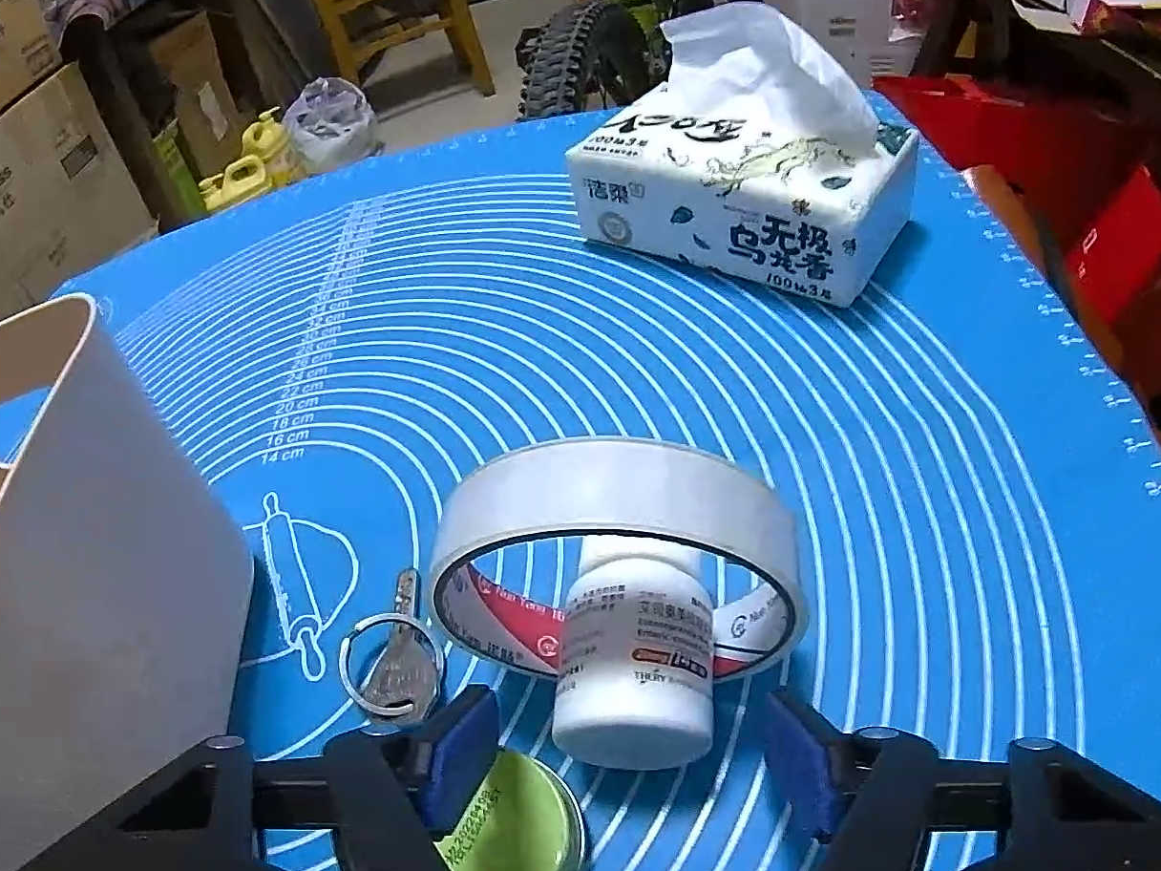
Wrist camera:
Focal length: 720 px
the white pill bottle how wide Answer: 0.035 m.
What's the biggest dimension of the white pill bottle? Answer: 0.052 m.
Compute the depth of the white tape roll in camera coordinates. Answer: 0.134 m.
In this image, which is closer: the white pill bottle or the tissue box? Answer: The white pill bottle.
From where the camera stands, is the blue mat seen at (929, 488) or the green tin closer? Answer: The green tin.
